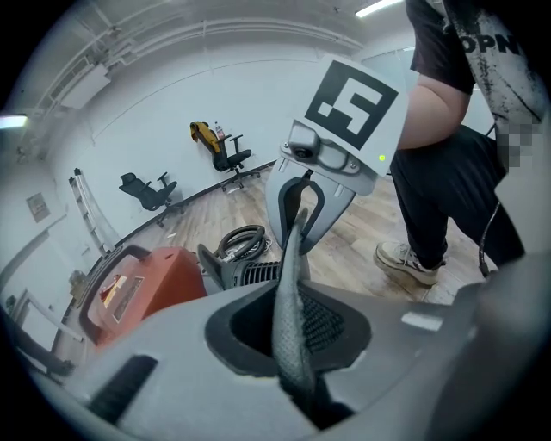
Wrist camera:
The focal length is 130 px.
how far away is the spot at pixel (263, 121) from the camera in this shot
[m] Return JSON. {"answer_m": 2.156}
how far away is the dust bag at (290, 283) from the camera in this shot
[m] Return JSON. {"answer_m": 0.098}
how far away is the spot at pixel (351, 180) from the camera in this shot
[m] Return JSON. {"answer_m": 0.117}
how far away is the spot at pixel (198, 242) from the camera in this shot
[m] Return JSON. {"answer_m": 1.006}
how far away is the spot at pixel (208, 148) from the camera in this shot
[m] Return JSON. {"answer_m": 1.716}
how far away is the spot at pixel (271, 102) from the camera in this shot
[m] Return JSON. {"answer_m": 2.034}
